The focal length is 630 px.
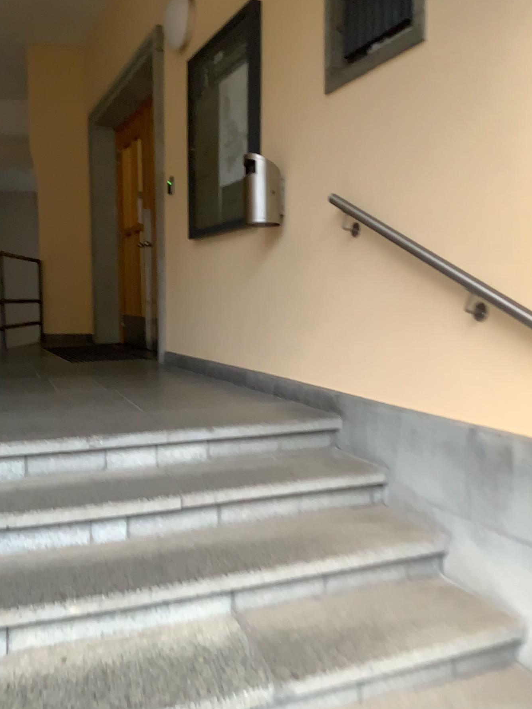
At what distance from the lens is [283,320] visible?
10.3 feet

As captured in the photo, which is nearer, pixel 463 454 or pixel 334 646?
pixel 334 646

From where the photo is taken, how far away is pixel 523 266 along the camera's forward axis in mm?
1820

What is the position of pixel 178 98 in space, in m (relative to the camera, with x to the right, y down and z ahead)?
(-0.64, -1.87, 4.63)

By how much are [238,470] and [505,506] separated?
0.94 m

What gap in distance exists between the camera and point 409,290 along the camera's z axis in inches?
90.0

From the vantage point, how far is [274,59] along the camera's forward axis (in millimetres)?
3191

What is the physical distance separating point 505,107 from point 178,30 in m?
3.45

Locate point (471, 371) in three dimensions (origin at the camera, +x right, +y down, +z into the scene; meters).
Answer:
(0.66, 0.05, 2.02)

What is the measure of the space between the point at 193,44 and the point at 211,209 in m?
1.25

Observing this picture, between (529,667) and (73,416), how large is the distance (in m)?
1.89

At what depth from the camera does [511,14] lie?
1.83 metres

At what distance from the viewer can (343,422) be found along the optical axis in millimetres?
2607

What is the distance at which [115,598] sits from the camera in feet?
5.67

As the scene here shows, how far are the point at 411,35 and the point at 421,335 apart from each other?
41.6 inches

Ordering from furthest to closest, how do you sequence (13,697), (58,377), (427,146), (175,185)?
(175,185) > (58,377) > (427,146) > (13,697)

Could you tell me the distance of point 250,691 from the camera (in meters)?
1.51

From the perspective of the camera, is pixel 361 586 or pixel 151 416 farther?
pixel 151 416

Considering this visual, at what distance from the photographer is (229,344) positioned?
12.4 feet

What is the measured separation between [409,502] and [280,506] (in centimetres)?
47

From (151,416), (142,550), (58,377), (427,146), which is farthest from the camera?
(58,377)

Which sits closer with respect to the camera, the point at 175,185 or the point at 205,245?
the point at 205,245

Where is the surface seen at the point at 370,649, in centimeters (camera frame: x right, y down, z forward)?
(28, 79, 170)
